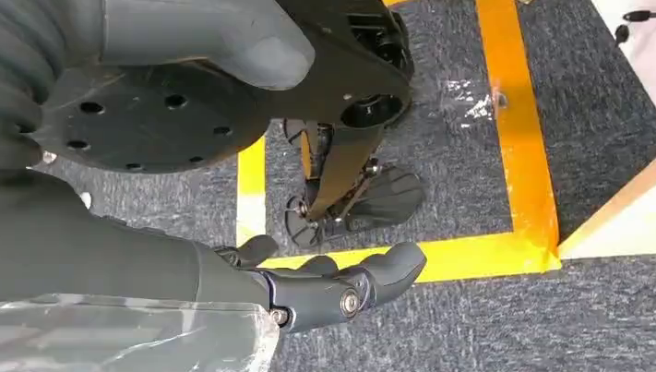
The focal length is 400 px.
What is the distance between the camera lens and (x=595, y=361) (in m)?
0.543

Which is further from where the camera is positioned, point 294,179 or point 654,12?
point 294,179

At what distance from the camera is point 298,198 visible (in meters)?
0.752

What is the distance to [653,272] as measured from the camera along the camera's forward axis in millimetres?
548

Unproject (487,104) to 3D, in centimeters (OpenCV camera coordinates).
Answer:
(27.3, -14.0, 68.8)

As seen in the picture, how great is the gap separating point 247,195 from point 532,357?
558mm

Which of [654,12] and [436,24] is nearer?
[654,12]

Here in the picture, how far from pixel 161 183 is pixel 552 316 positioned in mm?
792

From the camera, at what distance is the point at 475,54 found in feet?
2.368

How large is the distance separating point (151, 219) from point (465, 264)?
65.7 cm

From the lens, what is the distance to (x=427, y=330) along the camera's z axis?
62.5 centimetres

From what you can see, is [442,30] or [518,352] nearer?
[518,352]

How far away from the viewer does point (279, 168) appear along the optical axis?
0.804 m

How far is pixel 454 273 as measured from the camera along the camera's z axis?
0.632m

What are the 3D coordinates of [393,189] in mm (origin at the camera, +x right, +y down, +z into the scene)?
(111, 6, 687)

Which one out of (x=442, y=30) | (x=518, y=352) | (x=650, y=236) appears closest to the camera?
(x=650, y=236)

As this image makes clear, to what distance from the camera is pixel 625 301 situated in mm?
550

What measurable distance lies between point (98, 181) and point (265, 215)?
0.491 metres

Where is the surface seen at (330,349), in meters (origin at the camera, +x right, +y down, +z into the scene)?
(0.004, 0.272, 0.670)

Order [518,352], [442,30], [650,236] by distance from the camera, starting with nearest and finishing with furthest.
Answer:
[650,236] → [518,352] → [442,30]

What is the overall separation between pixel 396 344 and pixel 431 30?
57.5 cm

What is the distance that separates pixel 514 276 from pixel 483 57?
1.252 ft

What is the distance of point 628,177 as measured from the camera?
0.587m
